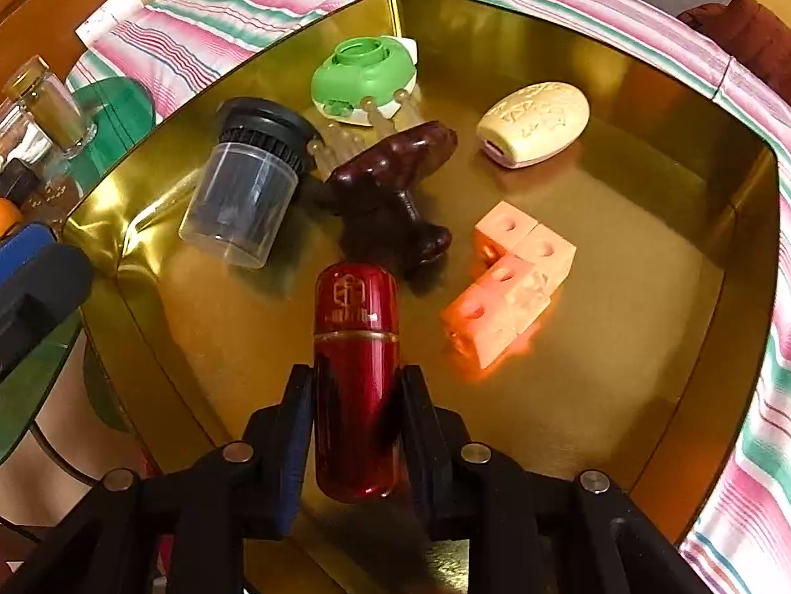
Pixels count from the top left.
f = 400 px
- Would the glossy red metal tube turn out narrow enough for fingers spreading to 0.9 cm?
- no
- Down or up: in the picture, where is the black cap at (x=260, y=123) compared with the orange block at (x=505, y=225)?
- up
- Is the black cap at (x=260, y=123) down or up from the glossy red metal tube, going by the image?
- up
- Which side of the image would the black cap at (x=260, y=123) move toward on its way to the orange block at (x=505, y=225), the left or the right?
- right
